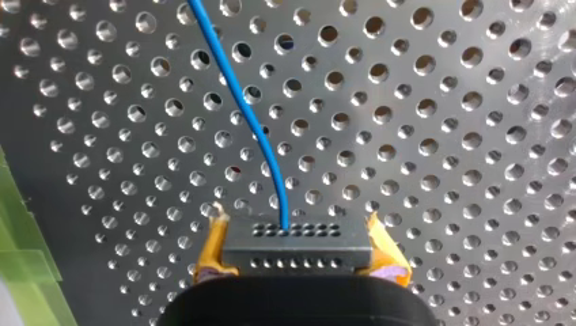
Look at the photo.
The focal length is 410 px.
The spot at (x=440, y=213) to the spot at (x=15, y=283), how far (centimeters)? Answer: 27.1 centimetres
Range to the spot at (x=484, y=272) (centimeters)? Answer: 23.3 centimetres
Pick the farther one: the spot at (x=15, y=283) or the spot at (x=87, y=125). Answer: the spot at (x=15, y=283)
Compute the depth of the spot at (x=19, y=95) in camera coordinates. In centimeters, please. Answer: 20.8 centimetres
